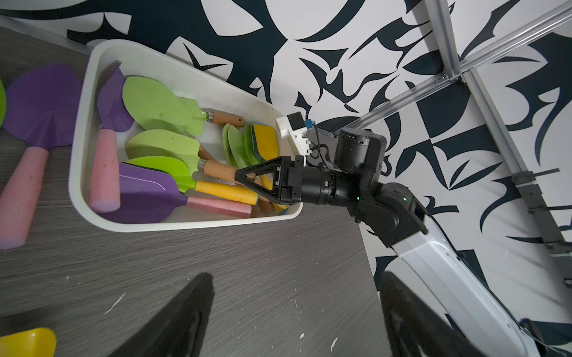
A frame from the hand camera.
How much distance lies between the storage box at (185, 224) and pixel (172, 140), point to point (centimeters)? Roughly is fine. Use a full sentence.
In the real scene, the storage box at (185, 224) and pixel (172, 140) are separated by 13 centimeters, point to point.
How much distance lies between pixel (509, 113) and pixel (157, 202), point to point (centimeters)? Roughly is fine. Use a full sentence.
In the real scene, pixel (509, 113) and pixel (157, 202) are separated by 83 centimeters, point to point.
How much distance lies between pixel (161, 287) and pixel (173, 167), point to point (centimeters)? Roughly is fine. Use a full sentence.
In the real scene, pixel (161, 287) and pixel (173, 167) are separated by 16 centimeters, point to point.
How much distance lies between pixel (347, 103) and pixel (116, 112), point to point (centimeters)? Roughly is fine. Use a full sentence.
In the real scene, pixel (347, 103) and pixel (116, 112) are separated by 61 centimeters, point to point.
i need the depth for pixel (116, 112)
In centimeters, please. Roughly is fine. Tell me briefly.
The range from the camera to pixel (116, 112) is 28 centimeters.
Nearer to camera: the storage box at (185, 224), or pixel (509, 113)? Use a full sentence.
Comparing the storage box at (185, 224) and pixel (509, 113), the smaller distance from the camera belongs to the storage box at (185, 224).
